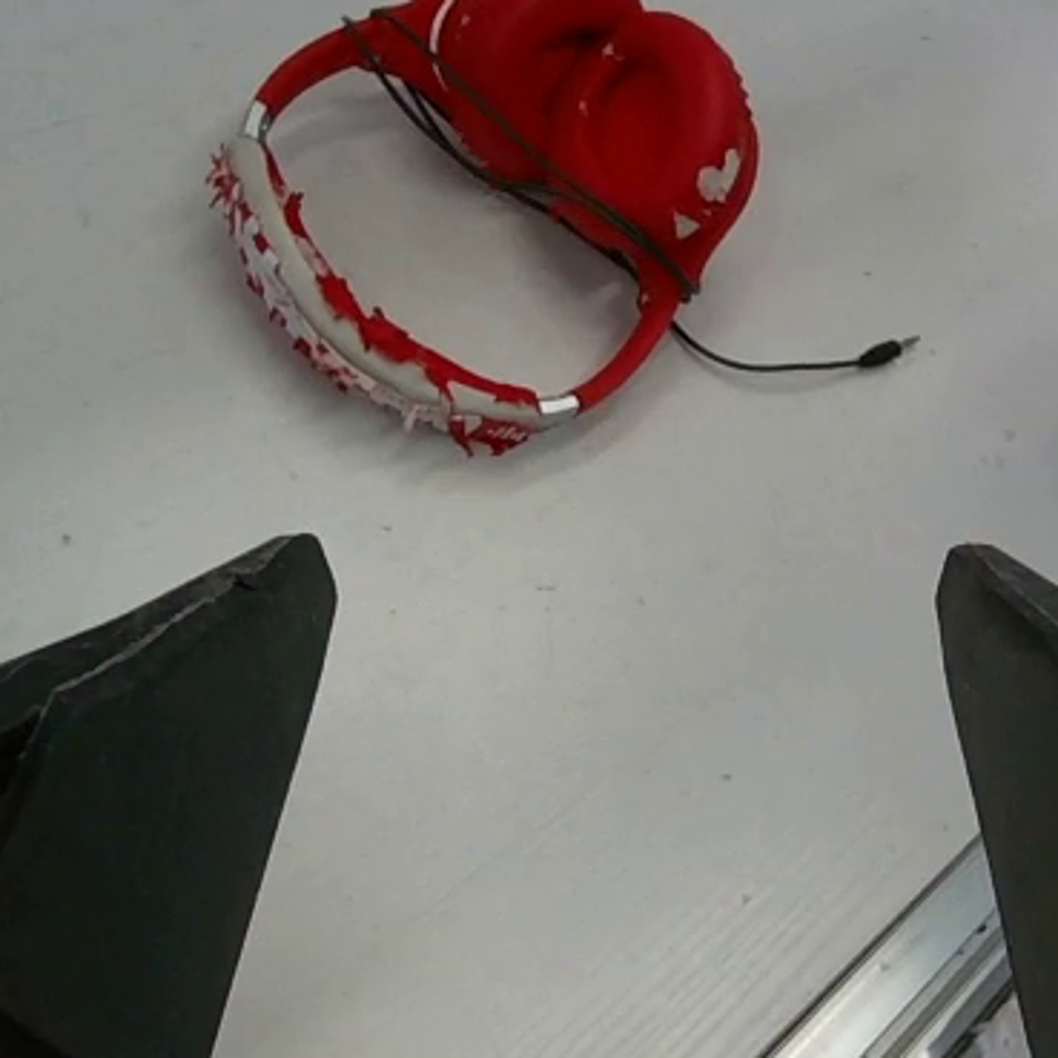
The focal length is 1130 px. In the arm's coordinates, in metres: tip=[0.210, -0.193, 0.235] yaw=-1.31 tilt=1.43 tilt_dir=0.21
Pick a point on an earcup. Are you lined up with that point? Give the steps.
Earcup: at (514, 30)
Spot straight below the gripper: (392, 859)
Error right in the image ≈ -0.003 m
Error up in the image ≈ 0.264 m
Image right, in the arm's axes = (cos(yaw), sin(yaw)) = (cos(-1.31), sin(-1.31)) = (0.258, -0.966)
Image up, in the arm's axes = (-sin(yaw), cos(yaw)) = (0.966, 0.258)
Move = error right × image right + error up × image up = -0.003 × (0.258, -0.966) + 0.264 × (0.966, 0.258) = (0.254, 0.071) m
Target = tip + move = (0.210, -0.193) + (0.254, 0.071) = (0.464, -0.122) m
Length of the move = √(0.254² + 0.071²) = 0.264 m
Lined up (within 0.02 m)? 0.264 ≥ 0.02, so no
